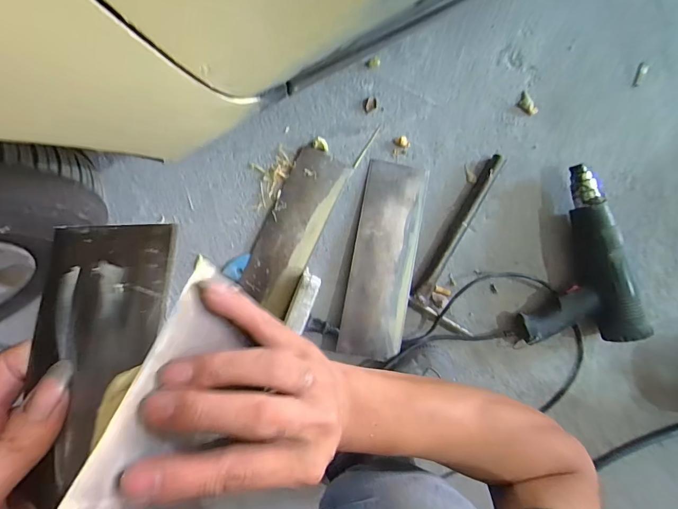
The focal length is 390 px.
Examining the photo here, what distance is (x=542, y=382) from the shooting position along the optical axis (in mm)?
652

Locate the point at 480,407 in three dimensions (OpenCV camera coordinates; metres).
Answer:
(0.118, 0.127, 0.325)

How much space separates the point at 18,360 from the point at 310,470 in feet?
0.52

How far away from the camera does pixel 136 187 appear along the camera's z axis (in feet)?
2.03

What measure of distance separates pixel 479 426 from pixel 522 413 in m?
0.06

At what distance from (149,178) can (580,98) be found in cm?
69.1

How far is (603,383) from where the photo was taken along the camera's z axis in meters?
0.66

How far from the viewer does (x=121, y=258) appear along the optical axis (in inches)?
7.94

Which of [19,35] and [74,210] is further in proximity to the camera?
[74,210]

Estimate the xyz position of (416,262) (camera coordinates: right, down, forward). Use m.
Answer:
(0.124, 0.012, 0.632)

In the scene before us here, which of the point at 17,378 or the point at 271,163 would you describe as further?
the point at 271,163

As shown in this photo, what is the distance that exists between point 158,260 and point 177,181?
1.554ft

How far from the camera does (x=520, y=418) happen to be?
1.110 ft

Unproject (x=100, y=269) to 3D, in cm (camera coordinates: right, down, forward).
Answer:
(-12.3, 0.8, 20.2)

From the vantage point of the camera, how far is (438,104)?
0.64m

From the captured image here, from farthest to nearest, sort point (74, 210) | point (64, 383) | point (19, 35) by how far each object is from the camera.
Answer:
1. point (74, 210)
2. point (19, 35)
3. point (64, 383)

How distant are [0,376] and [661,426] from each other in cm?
93.4

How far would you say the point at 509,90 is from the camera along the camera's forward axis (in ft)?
2.10

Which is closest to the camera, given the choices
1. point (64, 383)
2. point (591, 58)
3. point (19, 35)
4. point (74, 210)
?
point (64, 383)

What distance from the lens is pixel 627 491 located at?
68.0 cm

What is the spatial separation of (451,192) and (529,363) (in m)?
0.31

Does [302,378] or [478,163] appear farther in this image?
[478,163]

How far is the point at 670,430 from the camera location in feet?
2.27
